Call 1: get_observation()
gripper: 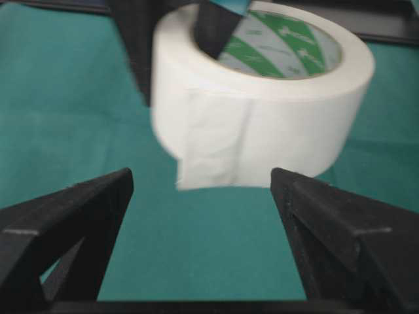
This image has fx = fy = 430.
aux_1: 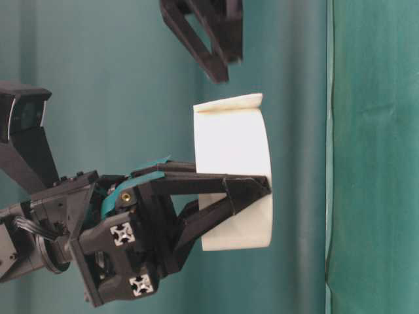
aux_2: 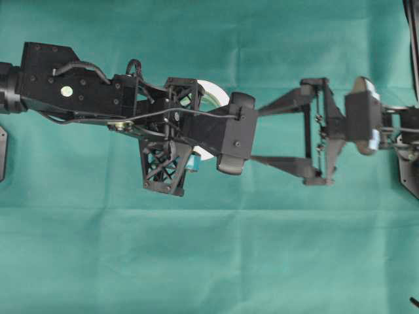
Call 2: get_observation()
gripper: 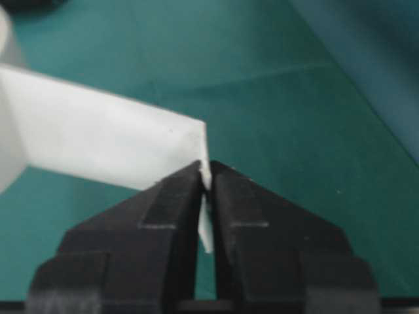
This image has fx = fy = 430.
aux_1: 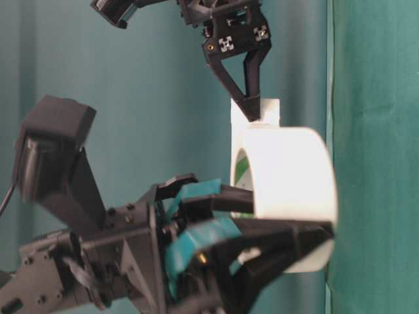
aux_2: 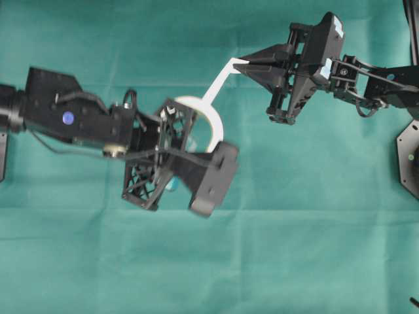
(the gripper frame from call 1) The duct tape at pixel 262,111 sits 21.1 centimetres from the camera.
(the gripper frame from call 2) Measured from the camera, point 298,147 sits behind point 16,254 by 5.5 centimetres.
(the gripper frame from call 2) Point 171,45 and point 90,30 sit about 11.1 centimetres from each other.
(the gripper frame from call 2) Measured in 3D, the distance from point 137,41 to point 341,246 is 47.5 centimetres.
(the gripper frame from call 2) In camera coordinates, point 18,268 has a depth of 34.1 centimetres.
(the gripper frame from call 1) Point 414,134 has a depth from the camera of 57.8 centimetres.
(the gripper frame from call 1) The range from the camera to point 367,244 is 8.4 centimetres.
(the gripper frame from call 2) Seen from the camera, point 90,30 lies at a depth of 53.7 centimetres.
